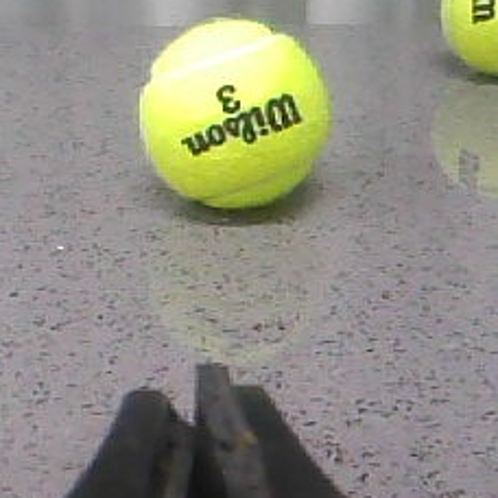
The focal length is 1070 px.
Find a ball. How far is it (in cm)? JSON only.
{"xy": [234, 99], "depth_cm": 35.2}
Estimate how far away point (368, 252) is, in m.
0.354
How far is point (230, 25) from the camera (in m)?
0.374
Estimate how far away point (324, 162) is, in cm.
43.1
